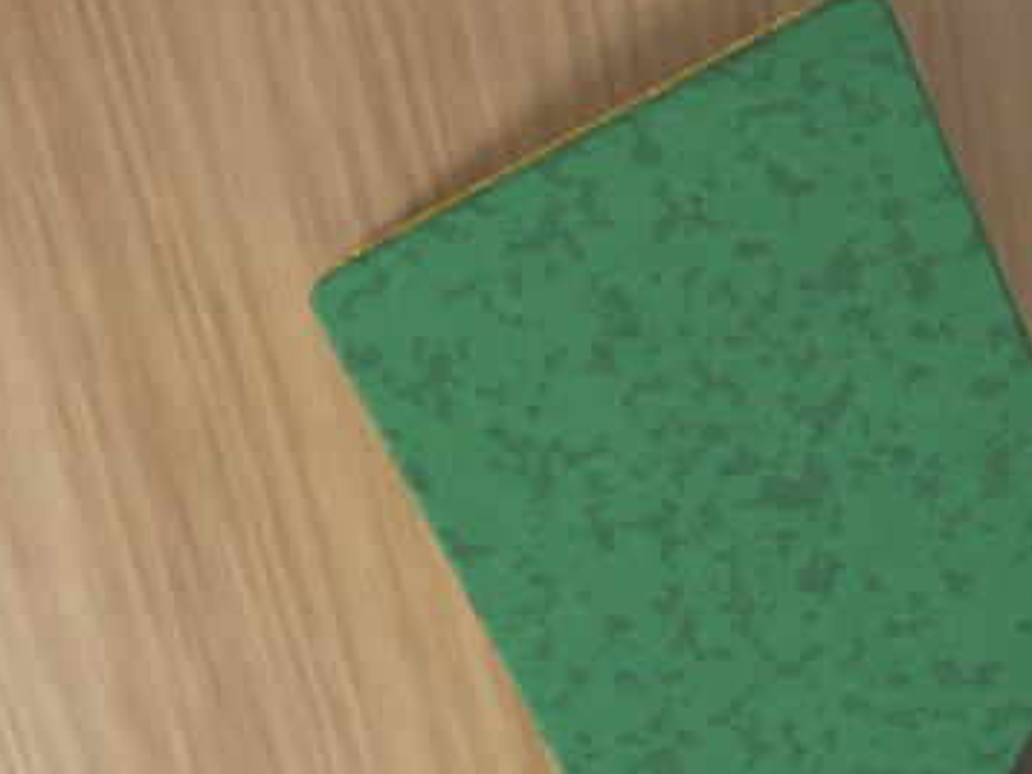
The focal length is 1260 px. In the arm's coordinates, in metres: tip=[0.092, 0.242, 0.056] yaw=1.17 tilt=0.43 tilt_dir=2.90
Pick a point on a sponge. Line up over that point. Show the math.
Sponge: at (755, 491)
Going straight down, the gripper lands at: (406, 494)
Offset right in the picture ≈ 0.041 m
Offset up in the picture ≈ 0.009 m
Picture right, in the arm's axes = (cos(yaw), sin(yaw)) = (cos(1.17), sin(1.17)) = (0.390, 0.921)
Picture up, in the arm's axes = (-sin(yaw), cos(yaw)) = (-0.921, 0.390)
Move = offset right · picture right + offset up · picture up = 0.041 · (0.390, 0.921) + 0.009 · (-0.921, 0.390) = (0.008, 0.041) m
Target = tip + move = (0.092, 0.242) + (0.008, 0.041) = (0.100, 0.283) m
Length of the move = √(0.008² + 0.041²) = 0.042 m
Already lined up (within 0.02 m)? 0.042 ≥ 0.02, so no
